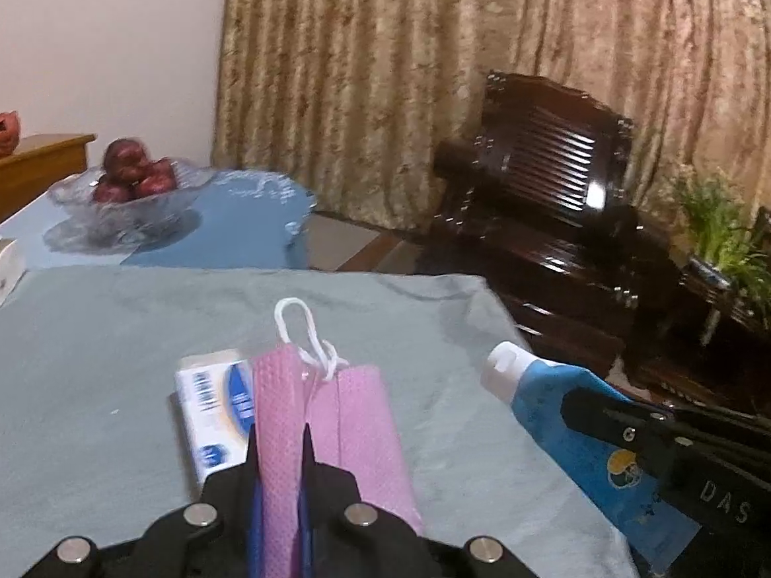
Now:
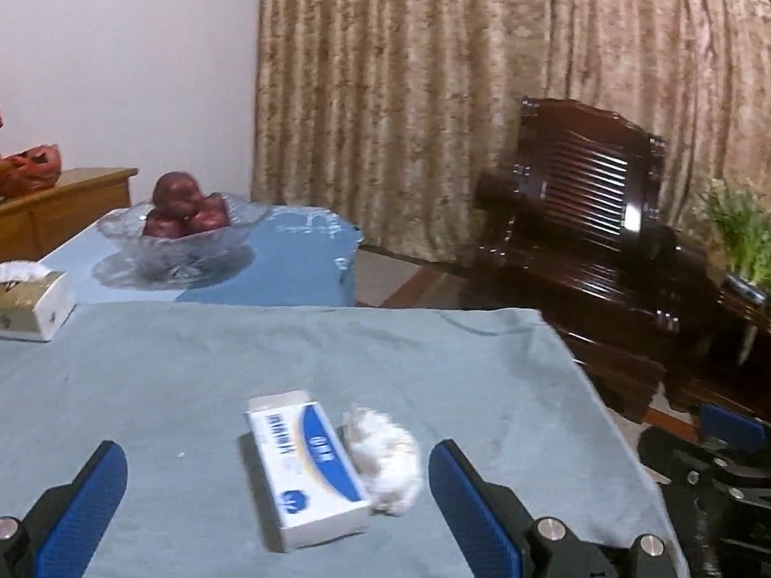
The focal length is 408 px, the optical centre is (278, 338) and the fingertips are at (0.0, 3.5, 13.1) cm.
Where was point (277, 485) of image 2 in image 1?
[198, 440]
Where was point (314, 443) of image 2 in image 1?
[236, 400]
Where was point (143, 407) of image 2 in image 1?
[83, 368]
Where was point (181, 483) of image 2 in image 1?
[116, 438]
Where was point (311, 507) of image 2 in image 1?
[229, 461]
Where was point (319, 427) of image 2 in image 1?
[242, 385]
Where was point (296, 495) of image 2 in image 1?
[215, 449]
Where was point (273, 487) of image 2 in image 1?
[194, 442]
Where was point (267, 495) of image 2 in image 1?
[188, 449]
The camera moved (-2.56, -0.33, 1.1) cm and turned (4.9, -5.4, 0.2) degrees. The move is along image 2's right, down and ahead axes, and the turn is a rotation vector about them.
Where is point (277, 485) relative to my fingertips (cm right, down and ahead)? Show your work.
In image 1: (198, 440)
Lens distortion: small
Corrected for the turn = (198, 440) rotated by (-4.9, 5.4, -0.2) degrees = (236, 476)
Disparity in x = 236 - 277 = -41 px
Pixels from centre = 236 - 278 = -42 px
Depth = (focal length · move right - pixels from centre · move ahead) / disparity = (408 · (-2.56) - (-42) · 1.1) / (-41) = (-1044.48 - (-46.2)) / (-41) = -998.28 / (-41) = 24.3 cm
Right of the camera ≈ -0.1 cm
Down from the camera ≈ 9.1 cm
Offset = (right, down, depth) - fingertips = (-0.1, 9.1, 24.3) - (0.0, 3.5, 13.1) = (-0.1, 5.6, 11.2) cm
Is that point where the fingertips would close? no
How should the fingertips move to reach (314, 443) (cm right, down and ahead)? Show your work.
In image 1: (236, 400)
Lens distortion: small
Corrected for the turn = (236, 400) rotated by (-4.9, 5.4, -0.2) degrees = (275, 436)
Disparity in x = 275 - 314 = -39 px
Pixels from centre = 275 - 278 = -3 px
Depth = (focal length · move right - pixels from centre · move ahead) / disparity = (408 · (-2.56) - (-3) · 1.1) / (-39) = (-1044.48 - (-3.3)) / (-39) = -1041.18 / (-39) = 26.7 cm
Right of the camera = (x - centre x) · depth / focal length = (314 - 278) · 26.7 / 408 = 2.4 cm
Down from the camera = (y - centre y) · depth / focal length = (443 - 338) · 26.7 / 408 = 6.9 cm
Offset = (right, down, depth) - fingertips = (2.4, 6.9, 26.7) - (0.0, 3.5, 13.1) = (2.4, 3.4, 13.6) cm
Is that point where the fingertips would close? no
